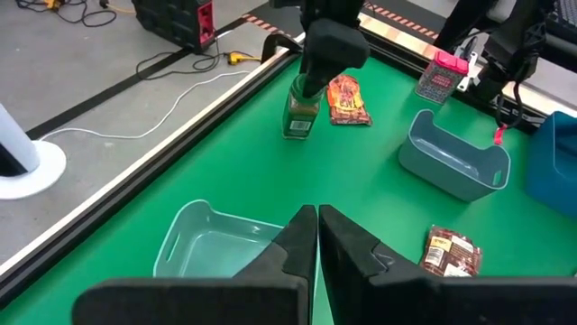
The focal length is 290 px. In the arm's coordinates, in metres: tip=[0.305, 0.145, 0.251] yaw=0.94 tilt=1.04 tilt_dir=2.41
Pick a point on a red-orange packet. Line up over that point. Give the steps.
Red-orange packet: at (349, 113)
Going straight down, the gripper lands: below the image
Gap right in the image ~ 0.135 m
Gap up in the image ~ 0.349 m
Image right, in the arm's axes = (cos(yaw), sin(yaw)) = (cos(0.94), sin(0.94)) = (0.590, 0.808)
Image up, in the arm's axes = (-sin(yaw), cos(yaw)) = (-0.808, 0.590)
Move = gap right * image right + gap up * image up = 0.135 * (0.590, 0.808) + 0.349 * (-0.808, 0.590) = (-0.202, 0.315) m
Goal = tip + move = (0.305, 0.145) + (-0.202, 0.315) = (0.103, 0.460) m
Length of the move = sqrt((-0.202)**2 + 0.315**2) = 0.374 m
Lined up to begin with (within 0.02 m)? 0.374 >= 0.02, so no
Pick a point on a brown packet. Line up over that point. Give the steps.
Brown packet: at (452, 256)
Going straight down, the gripper lands: below the image
Gap right in the image ~ 0.242 m
Gap up in the image ~ 0.090 m
Image right, in the arm's axes = (cos(yaw), sin(yaw)) = (cos(0.94), sin(0.94)) = (0.590, 0.808)
Image up, in the arm's axes = (-sin(yaw), cos(yaw)) = (-0.808, 0.590)
Move = gap right * image right + gap up * image up = 0.242 * (0.590, 0.808) + 0.090 * (-0.808, 0.590) = (0.070, 0.249) m
Goal = tip + move = (0.305, 0.145) + (0.070, 0.249) = (0.375, 0.394) m
Length of the move = sqrt(0.070**2 + 0.249**2) = 0.259 m
Lined up to begin with (within 0.02 m)? 0.259 >= 0.02, so no
